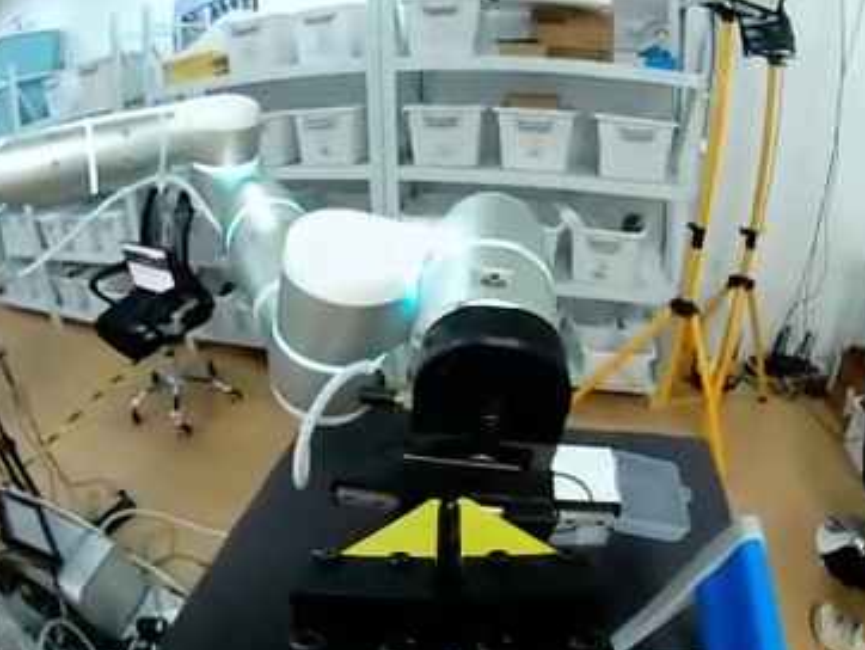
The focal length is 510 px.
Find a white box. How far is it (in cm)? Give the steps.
Position in the image: (445, 132)
Endpoints: (412, 136), (479, 136)
Size in the image = 479 - 412 = 67 px
Actual size: about 24.4 cm
Distance from the camera = focal length * actual size / size in the image = 510 * 24.4 / 67 = 185.7 cm
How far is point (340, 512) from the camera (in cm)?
65.5
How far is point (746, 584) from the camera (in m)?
0.264
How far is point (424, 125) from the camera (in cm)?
172.8
